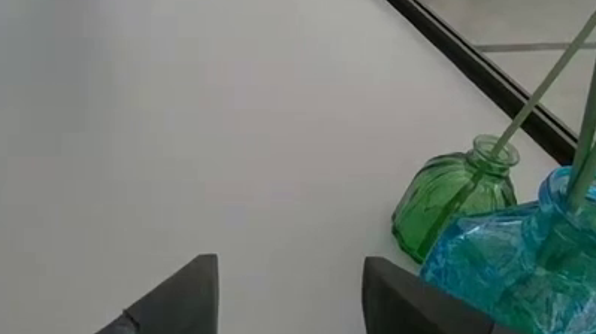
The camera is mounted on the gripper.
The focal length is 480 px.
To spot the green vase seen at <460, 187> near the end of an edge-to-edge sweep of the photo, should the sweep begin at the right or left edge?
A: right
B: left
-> B: left
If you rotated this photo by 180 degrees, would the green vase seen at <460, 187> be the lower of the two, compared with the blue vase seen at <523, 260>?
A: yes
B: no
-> A: yes
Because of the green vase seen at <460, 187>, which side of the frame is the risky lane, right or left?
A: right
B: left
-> A: right
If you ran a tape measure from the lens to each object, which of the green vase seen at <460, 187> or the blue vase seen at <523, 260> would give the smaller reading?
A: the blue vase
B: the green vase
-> A: the blue vase
